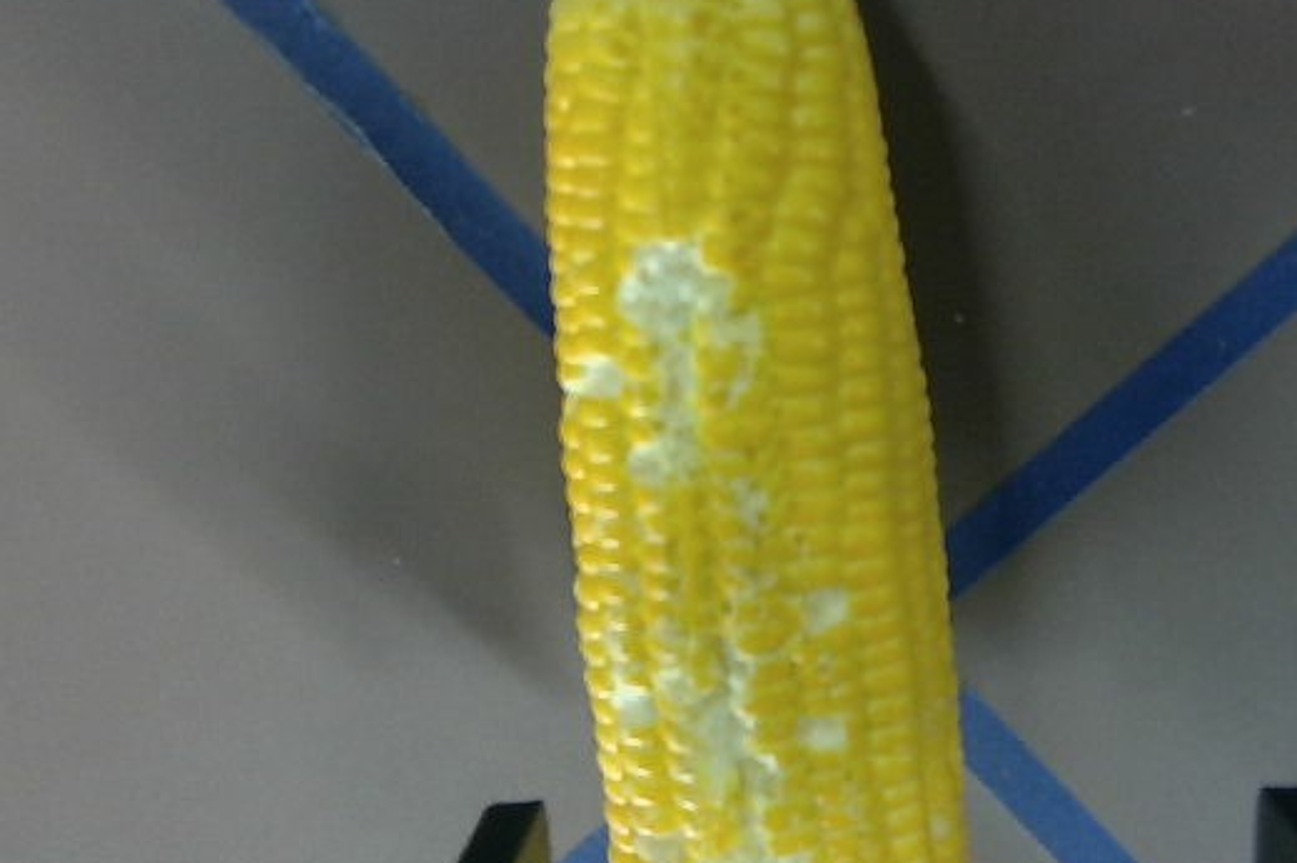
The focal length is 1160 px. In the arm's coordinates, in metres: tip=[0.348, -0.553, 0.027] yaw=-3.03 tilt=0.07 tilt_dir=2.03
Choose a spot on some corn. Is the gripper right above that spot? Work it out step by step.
Corn: pixel (744, 425)
Spot straight below the gripper: (894, 820)
Offset right in the image ~ -0.018 m
Offset up in the image ~ 0.059 m
Image right, in the arm's axes = (cos(yaw), sin(yaw)) = (cos(-3.03), sin(-3.03)) = (-0.994, -0.111)
Image up, in the arm's axes = (-sin(yaw), cos(yaw)) = (0.111, -0.994)
Move = offset right * image right + offset up * image up = -0.018 * (-0.994, -0.111) + 0.059 * (0.111, -0.994) = (0.024, -0.057) m
Goal = tip + move = (0.348, -0.553) + (0.024, -0.057) = (0.372, -0.610) m
Length of the move = sqrt(0.024**2 + (-0.057)**2) = 0.062 m
Lined up (within 0.02 m)? 0.062 >= 0.02, so no
